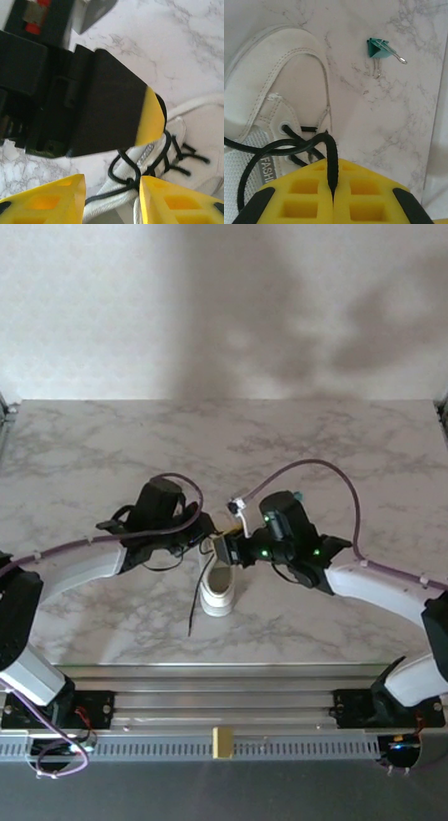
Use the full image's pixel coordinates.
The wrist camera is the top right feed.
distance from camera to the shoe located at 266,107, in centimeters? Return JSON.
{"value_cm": 11.3}
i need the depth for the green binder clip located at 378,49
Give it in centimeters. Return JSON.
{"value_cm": 26.1}
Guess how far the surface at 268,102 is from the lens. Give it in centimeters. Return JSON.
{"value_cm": 11.3}
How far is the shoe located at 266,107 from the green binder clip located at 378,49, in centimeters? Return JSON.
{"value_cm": 20.1}
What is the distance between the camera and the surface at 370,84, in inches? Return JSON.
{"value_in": 11.2}
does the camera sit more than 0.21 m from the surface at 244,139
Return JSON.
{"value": false}
